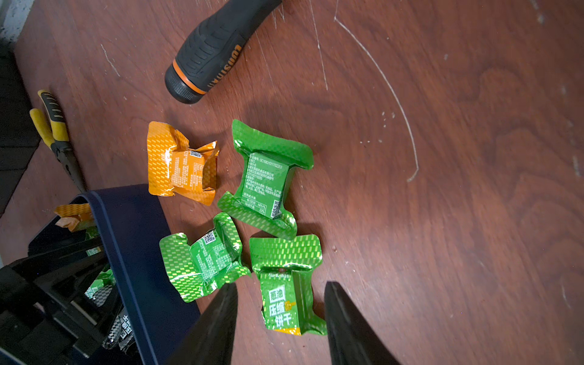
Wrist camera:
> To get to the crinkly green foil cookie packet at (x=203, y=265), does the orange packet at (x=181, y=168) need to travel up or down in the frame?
Down
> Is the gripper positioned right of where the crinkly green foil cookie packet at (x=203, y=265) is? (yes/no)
Yes
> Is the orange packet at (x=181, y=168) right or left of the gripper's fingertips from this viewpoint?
Left
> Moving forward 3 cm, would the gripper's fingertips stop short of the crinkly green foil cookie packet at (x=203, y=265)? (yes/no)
Yes
